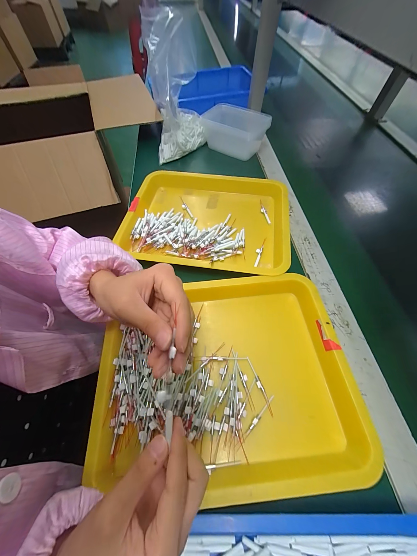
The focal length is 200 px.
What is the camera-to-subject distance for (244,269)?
0.349 m

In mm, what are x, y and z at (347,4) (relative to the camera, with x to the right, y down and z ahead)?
(275, -541, 401)

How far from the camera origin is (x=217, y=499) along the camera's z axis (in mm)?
211

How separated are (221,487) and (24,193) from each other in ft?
2.362

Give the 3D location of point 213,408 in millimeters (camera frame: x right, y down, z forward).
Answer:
(7, 171, 266)

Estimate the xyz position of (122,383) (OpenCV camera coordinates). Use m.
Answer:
(-0.114, 0.139, 0.269)

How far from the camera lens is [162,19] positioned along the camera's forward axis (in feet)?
1.593

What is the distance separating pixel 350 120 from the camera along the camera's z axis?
2.453 ft

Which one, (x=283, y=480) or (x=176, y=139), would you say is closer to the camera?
(x=283, y=480)

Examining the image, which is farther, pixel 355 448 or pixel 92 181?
pixel 92 181

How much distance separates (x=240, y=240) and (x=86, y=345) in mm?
327

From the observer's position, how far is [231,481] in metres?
0.222

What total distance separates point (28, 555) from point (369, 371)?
400 millimetres

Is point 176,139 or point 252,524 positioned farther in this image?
point 176,139

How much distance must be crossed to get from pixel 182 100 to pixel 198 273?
0.629 metres

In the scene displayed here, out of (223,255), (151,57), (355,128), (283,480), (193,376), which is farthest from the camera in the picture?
(355,128)

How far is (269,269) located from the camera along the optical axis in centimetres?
34.9

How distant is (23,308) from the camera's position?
0.829 ft

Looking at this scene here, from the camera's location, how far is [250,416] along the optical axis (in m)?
0.268

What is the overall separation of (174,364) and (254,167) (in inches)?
22.73

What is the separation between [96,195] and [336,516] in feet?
2.447

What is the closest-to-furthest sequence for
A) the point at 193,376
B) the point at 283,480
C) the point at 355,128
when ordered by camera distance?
the point at 283,480
the point at 193,376
the point at 355,128

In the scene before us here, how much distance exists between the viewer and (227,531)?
0.657 feet
